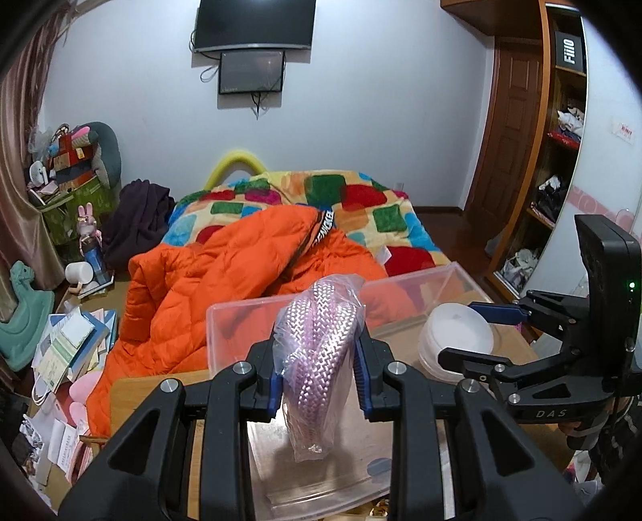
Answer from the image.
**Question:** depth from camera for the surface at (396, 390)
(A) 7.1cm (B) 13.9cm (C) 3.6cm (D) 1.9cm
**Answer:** (A) 7.1cm

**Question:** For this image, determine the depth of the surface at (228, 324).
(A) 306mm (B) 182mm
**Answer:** (B) 182mm

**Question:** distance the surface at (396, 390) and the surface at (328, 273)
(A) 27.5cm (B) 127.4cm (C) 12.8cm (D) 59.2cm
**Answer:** (A) 27.5cm

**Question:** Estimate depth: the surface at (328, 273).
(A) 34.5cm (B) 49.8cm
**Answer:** (A) 34.5cm

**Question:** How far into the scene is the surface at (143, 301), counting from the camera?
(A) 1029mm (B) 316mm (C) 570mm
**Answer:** (B) 316mm

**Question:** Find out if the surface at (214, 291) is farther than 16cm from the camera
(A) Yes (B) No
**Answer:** (A) Yes

